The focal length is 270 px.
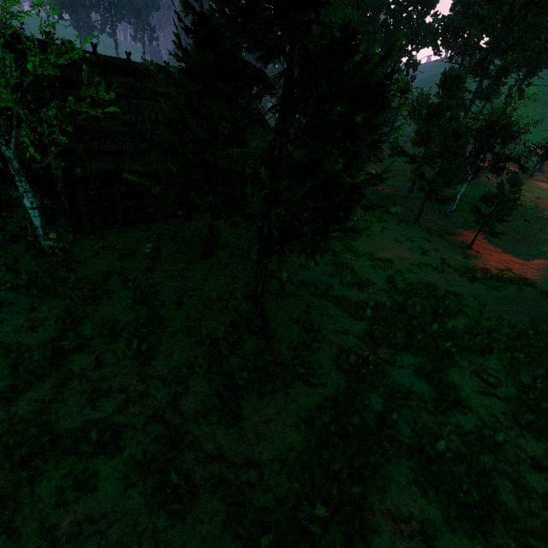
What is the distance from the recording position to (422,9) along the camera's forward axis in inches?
2066

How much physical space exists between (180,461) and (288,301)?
21.5ft

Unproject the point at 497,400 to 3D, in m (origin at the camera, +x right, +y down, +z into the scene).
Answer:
(7.25, 4.11, 8.91)

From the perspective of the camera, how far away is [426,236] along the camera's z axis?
24.2 metres

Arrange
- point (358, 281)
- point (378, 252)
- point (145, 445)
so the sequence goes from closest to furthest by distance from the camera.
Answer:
point (145, 445) → point (358, 281) → point (378, 252)

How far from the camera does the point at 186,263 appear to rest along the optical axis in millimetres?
13148

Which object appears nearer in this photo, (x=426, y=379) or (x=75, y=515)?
(x=75, y=515)

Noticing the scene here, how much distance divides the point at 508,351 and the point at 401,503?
27.3 ft

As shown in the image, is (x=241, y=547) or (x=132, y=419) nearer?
(x=241, y=547)

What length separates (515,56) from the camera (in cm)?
3784

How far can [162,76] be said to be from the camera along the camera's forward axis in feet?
17.2

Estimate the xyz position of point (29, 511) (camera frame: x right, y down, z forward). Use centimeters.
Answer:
(-478, 464, 536)

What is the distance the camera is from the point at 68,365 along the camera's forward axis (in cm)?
820

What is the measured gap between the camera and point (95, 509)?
5492mm

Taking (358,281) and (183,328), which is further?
(358,281)

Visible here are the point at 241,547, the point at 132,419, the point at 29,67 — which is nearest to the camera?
the point at 241,547

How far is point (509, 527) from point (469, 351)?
5732 mm

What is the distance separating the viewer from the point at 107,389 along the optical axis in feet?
25.0

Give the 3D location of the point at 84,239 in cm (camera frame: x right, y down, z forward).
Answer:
(-962, -176, 1390)

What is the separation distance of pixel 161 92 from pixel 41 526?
19250 millimetres

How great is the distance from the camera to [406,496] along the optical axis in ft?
20.6

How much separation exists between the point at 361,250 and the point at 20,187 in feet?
60.0

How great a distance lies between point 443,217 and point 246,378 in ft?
101
